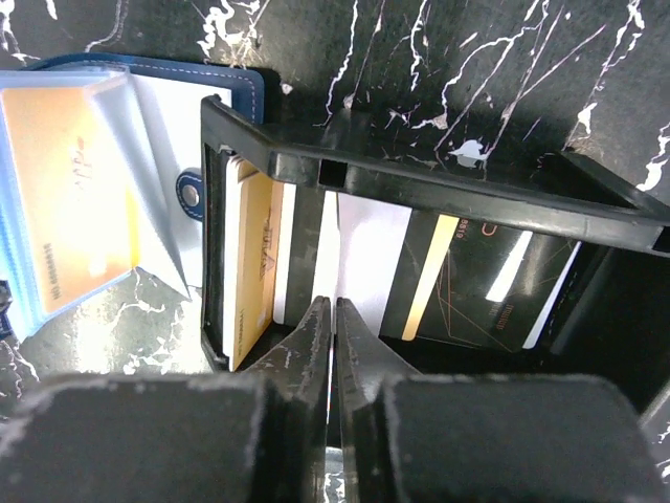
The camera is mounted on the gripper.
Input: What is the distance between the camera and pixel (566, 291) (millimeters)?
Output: From the viewpoint of this photo, pixel (566, 291) is 189 millimeters away.
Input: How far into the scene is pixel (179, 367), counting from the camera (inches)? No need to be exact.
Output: Pixel (179, 367) appears at a camera distance of 10 inches.
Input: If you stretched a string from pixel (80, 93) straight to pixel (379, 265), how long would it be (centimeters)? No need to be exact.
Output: From pixel (80, 93) to pixel (379, 265) it is 14 centimeters.
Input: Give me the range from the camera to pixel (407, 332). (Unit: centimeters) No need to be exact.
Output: The distance between the lens and pixel (407, 332) is 20 centimeters.
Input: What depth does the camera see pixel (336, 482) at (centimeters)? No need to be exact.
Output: Measured from the camera, pixel (336, 482) is 30 centimeters away.
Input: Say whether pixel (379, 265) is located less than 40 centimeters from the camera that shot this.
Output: Yes.
